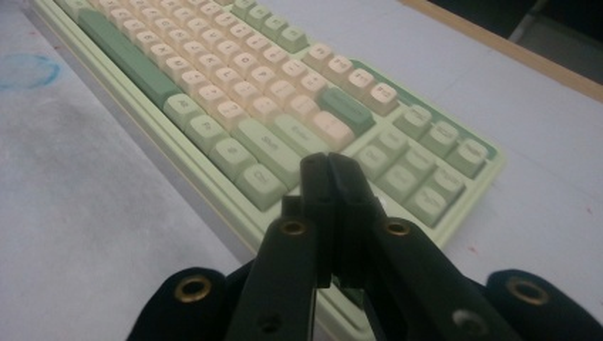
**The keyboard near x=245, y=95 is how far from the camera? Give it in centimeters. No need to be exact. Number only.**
19

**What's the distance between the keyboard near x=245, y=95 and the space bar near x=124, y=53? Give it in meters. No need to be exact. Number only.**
0.09

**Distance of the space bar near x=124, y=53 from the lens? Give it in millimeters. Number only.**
203

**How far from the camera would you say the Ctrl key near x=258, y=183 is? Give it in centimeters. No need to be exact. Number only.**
15

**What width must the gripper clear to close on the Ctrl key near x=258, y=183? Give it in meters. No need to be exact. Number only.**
0.02

